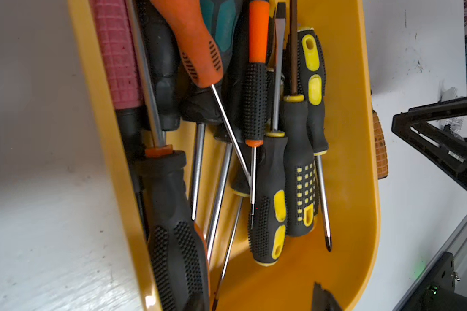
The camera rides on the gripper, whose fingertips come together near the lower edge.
Query: How would the gripper need to translate, in its own coordinates, for its tips to touch the screwdriver at column 310, row 50 in millimeters?
Result: right by 34 millimeters, up by 54 millimeters, forward by 132 millimeters
